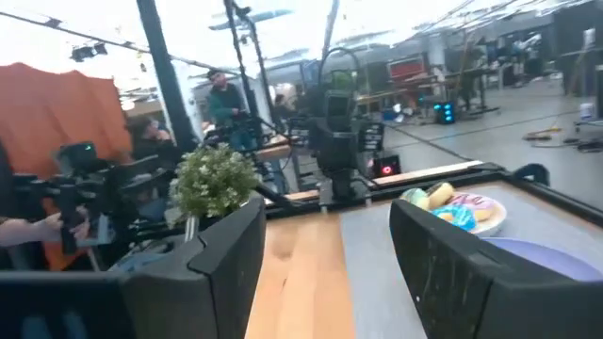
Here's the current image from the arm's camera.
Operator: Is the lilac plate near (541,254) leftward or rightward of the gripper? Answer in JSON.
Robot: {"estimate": "right"}
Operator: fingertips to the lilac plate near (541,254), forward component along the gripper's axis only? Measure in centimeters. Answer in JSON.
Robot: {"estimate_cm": 23.3}
